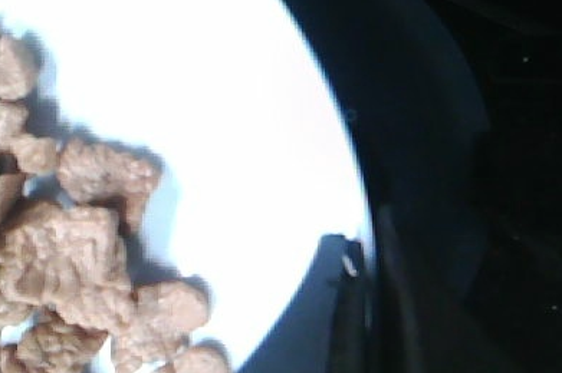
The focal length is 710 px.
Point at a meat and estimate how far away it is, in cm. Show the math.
Position in the image: (99, 174)
Endpoints: (59, 162), (146, 199)
Apparent size = sqrt((146 - 59)**2 + (199 - 162)**2) = 95 px
Actual size ~ 2.0 cm
Depth = focal length * actual size / apparent size = 710 * 2.0 / 95 = 14.9 cm
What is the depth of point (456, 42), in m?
0.177
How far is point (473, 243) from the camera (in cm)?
17.9
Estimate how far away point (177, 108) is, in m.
0.136
